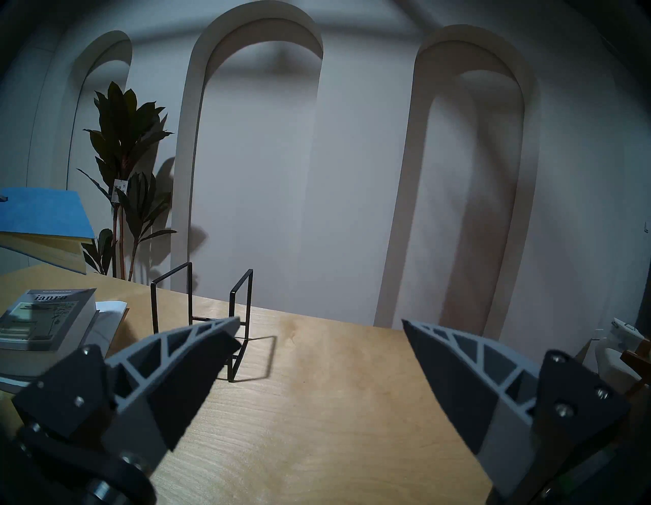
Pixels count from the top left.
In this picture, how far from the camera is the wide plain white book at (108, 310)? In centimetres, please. 43.4 centimetres
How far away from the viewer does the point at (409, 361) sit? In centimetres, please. 44.9 centimetres
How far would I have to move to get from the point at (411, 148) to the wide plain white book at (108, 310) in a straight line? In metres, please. 1.577 metres
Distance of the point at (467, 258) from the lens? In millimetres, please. 1511 millimetres
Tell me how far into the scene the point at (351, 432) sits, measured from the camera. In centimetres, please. 28.4 centimetres
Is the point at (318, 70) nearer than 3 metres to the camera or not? yep
